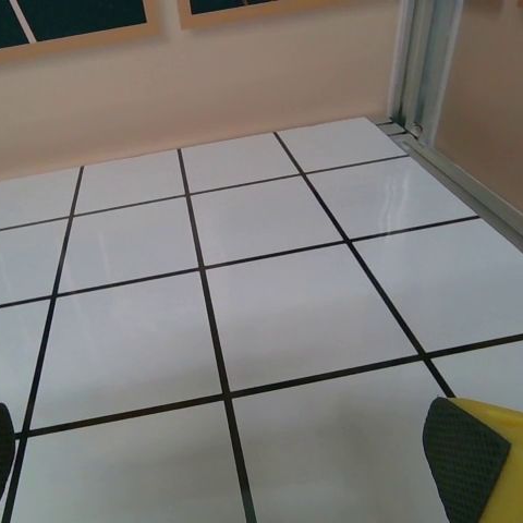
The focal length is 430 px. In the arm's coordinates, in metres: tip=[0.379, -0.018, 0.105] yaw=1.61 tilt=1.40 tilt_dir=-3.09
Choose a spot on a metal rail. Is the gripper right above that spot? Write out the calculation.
Metal rail: at (500, 213)
Going straight down, the gripper lands: below the image
Error right in the image ≈ 0.190 m
Error up in the image ≈ 0.206 m
Image right, in the arm's axes = (cos(yaw), sin(yaw)) = (cos(1.61), sin(1.61)) = (-0.039, 0.999)
Image up, in the arm's axes = (-sin(yaw), cos(yaw)) = (-0.999, -0.039)
Move = error right · image right + error up · image up = 0.190 · (-0.039, 0.999) + 0.206 · (-0.999, -0.039) = (-0.213, 0.182) m
Target = tip + move = (0.379, -0.018) + (-0.213, 0.182) = (0.166, 0.164) m
Distance to move = √((-0.213)² + 0.182²) = 0.280 m
Lined up (within 0.02 m)? 0.280 ≥ 0.02, so no
